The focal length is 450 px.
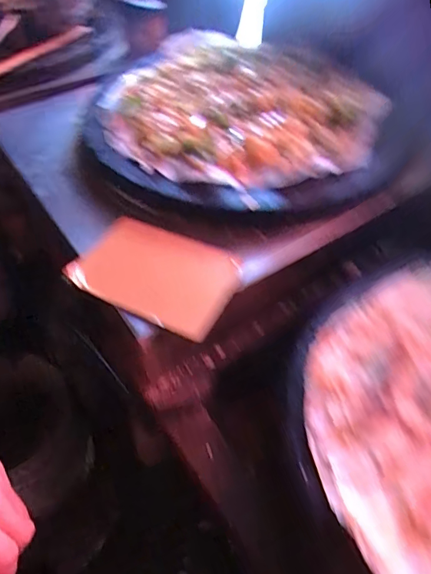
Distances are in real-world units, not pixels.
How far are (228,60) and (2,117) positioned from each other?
34.2 cm

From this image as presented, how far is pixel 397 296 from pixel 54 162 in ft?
1.365

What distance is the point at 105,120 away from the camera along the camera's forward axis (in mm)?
540

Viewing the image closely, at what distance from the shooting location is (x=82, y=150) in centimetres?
50.6

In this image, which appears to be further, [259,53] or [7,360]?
[7,360]

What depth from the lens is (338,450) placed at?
31.9cm

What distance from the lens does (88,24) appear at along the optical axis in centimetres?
84.4

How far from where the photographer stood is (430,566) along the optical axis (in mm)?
264

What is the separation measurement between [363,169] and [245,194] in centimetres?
13.9

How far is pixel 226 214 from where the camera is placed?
0.444 metres

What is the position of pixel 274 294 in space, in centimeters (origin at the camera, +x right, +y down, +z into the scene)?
(5.9, 0.8, 45.1)

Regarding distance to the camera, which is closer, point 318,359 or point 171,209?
point 318,359

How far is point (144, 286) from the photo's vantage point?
0.404 metres

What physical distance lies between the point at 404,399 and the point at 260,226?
208 mm

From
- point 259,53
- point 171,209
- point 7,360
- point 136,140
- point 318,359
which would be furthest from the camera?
point 7,360

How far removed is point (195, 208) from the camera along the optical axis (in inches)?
17.36

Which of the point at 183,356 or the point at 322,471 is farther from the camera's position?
the point at 183,356

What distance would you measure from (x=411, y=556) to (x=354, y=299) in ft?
0.670

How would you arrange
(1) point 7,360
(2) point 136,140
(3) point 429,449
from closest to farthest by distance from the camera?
(3) point 429,449 → (2) point 136,140 → (1) point 7,360

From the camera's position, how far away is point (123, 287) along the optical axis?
0.403 meters

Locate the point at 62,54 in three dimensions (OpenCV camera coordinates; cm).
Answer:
(-26.6, -40.3, 77.2)

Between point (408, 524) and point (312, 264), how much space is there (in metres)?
0.246

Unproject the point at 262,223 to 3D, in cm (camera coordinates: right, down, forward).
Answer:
(4.7, -6.3, 44.6)
